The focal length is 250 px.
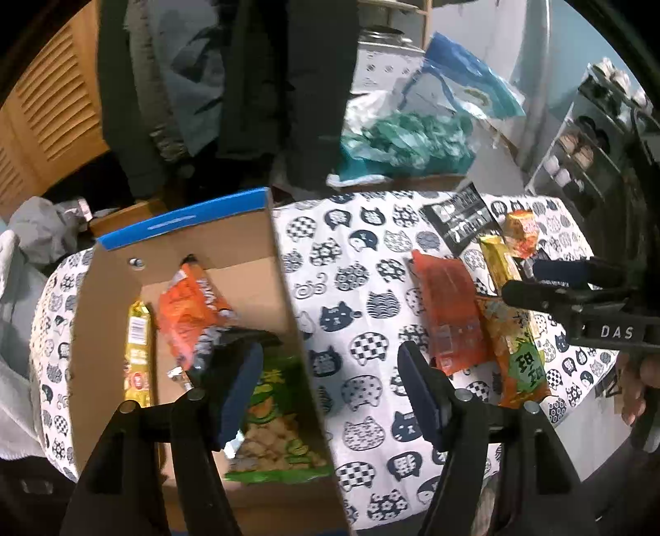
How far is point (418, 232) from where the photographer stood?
1.132 feet

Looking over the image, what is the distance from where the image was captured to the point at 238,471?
0.14m

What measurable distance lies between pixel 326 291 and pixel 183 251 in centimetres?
18.0

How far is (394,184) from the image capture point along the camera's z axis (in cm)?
48.6

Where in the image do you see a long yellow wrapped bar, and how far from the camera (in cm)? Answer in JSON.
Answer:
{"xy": [138, 351], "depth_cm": 21.7}

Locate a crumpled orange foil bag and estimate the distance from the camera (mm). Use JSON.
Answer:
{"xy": [190, 309], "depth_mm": 206}

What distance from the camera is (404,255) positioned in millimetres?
324

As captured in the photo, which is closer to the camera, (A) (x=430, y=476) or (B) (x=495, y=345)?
(A) (x=430, y=476)

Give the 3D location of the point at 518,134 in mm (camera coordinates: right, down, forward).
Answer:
(1261, -950, 1111)

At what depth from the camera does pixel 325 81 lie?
0.31 meters

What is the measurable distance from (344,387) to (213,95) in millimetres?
554

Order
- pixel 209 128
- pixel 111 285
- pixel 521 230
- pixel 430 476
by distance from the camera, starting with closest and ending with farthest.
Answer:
pixel 430 476, pixel 111 285, pixel 521 230, pixel 209 128

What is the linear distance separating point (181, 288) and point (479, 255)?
404mm

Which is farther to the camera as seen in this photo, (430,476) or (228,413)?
(430,476)

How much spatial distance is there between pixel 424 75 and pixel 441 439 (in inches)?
21.89

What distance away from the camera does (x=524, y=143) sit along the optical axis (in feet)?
3.36

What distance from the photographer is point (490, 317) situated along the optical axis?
258mm

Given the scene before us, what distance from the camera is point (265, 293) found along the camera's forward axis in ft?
0.98

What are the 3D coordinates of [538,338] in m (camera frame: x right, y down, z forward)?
(0.319, 0.092, 0.276)
